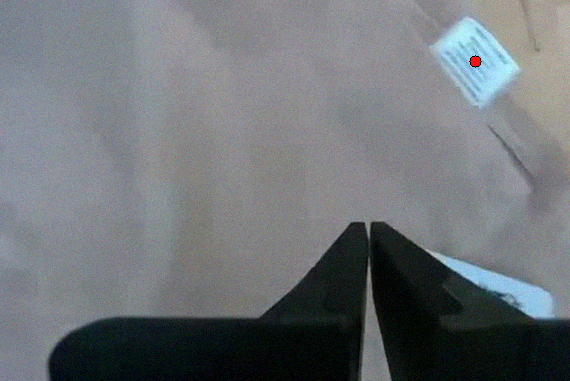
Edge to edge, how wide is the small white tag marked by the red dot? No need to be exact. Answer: roughly 3 centimeters
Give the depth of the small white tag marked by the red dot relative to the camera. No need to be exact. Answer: roughly 13 centimeters
